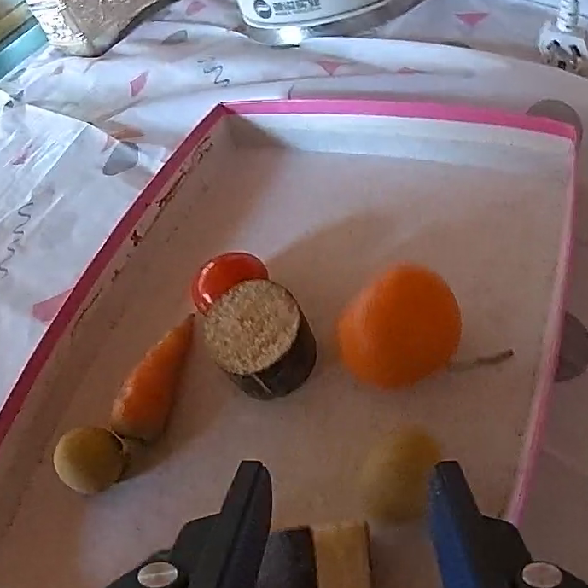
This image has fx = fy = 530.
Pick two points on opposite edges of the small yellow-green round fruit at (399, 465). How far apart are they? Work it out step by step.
Real span ~ 3.1 cm
Opposite edges: (382, 524), (412, 426)
Span in the image = sqrt((412 - 382)**2 + (524 - 426)**2) = 102 px
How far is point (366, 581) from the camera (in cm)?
12.6
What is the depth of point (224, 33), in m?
0.389
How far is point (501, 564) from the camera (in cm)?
8.0
